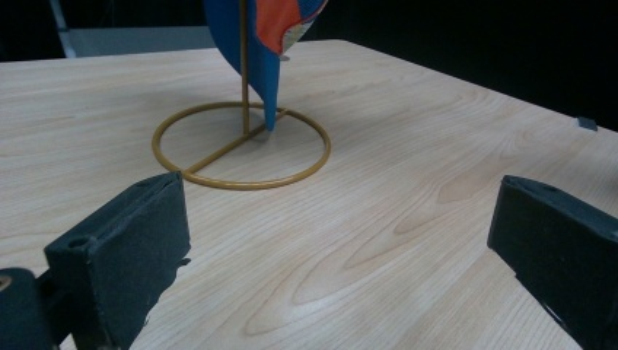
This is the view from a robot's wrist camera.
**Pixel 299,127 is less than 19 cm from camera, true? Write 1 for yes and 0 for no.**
0

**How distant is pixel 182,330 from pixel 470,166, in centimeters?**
The distance is about 27.5 cm.

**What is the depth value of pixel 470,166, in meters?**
Roughly 0.300 m from the viewpoint.

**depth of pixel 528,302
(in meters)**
Maybe 0.175 m.

